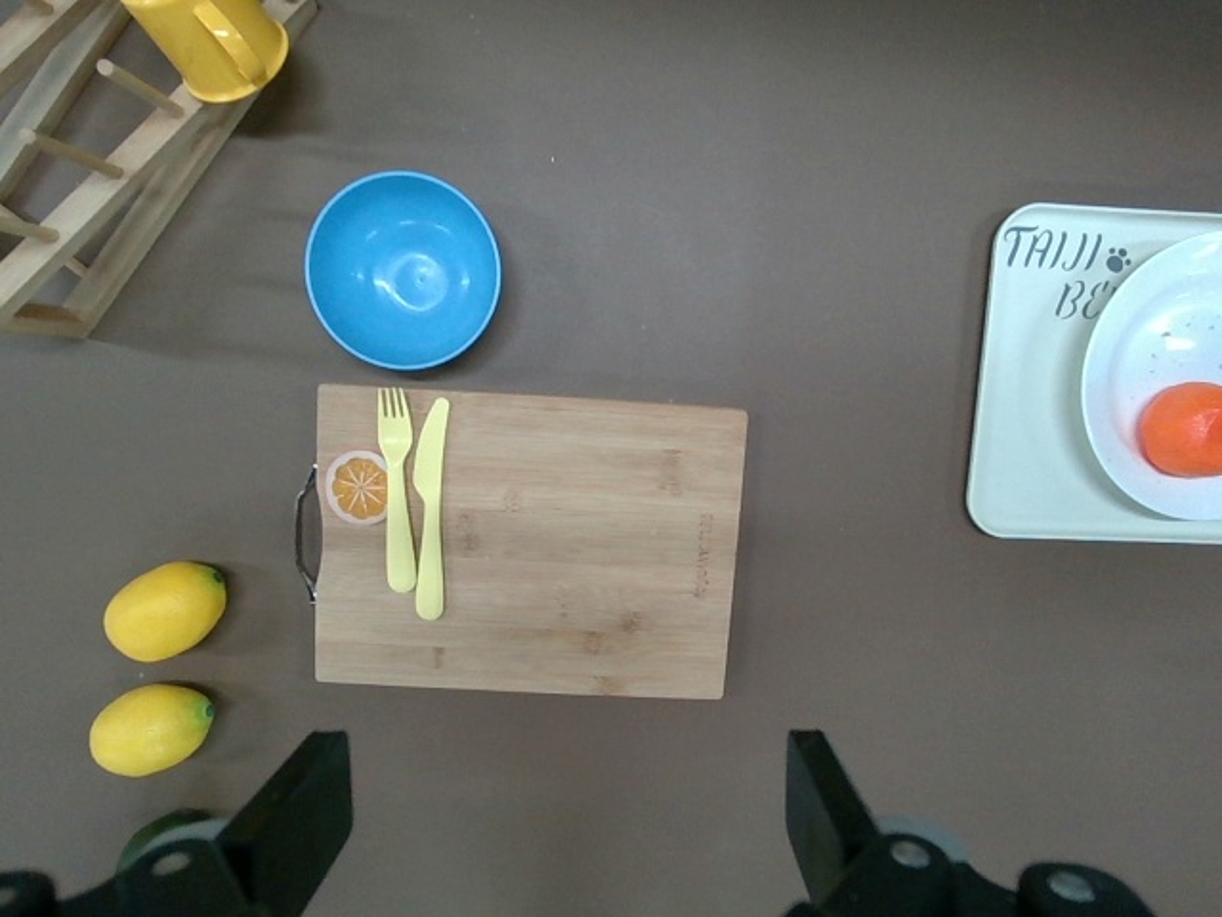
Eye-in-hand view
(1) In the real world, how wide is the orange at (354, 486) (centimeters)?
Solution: Around 4.7 centimeters.
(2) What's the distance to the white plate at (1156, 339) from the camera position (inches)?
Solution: Around 23.6 inches.
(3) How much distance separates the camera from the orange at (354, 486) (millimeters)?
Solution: Around 569 millimeters.
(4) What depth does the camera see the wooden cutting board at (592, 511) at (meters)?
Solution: Around 0.582 meters.
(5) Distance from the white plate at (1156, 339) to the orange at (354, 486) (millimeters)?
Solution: Around 654 millimeters.
